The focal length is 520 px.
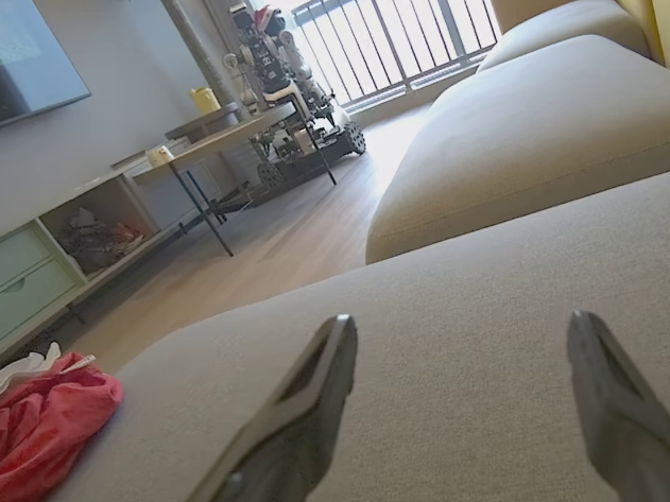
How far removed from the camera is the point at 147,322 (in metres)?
2.16

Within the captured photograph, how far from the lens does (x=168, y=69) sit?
145.70 inches

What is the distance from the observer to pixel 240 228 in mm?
2890

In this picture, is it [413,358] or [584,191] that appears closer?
[413,358]

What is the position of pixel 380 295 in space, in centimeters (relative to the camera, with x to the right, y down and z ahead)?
(4.0, 4.0, 46.6)

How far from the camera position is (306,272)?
6.041 ft

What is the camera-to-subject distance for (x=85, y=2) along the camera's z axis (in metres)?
3.35

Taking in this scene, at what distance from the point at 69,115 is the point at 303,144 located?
1175mm

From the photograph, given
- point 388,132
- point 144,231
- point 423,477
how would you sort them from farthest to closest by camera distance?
1. point 388,132
2. point 144,231
3. point 423,477

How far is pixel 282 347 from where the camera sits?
1.544 feet

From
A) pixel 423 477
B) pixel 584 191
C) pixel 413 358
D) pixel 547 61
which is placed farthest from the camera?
pixel 547 61

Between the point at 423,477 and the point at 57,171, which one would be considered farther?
the point at 57,171

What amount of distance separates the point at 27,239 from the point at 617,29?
230.7cm

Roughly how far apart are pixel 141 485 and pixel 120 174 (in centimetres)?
254.8

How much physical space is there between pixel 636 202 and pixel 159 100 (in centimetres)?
353.4

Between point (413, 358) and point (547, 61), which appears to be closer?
point (413, 358)

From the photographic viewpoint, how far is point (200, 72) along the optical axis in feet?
12.74

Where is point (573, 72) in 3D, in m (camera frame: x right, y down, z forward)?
(0.489, -0.373, 1.032)

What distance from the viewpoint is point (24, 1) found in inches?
117.72

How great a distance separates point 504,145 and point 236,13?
2.64 meters

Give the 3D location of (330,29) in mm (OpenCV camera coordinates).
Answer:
(-13, -1671, 4172)

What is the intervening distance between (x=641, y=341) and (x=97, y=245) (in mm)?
2801

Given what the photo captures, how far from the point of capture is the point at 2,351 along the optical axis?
2124mm
